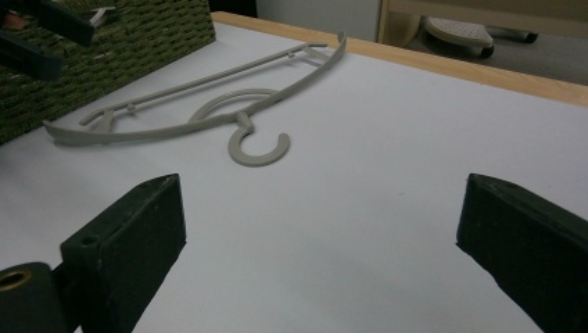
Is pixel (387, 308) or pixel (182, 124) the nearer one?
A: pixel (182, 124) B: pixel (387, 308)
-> B
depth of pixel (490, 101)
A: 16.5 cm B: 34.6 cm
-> B
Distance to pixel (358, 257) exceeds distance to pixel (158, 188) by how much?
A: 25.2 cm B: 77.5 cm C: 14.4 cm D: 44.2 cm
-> C
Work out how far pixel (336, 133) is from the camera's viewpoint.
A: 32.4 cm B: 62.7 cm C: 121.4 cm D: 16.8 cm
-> A
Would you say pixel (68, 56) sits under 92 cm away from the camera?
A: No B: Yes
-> B
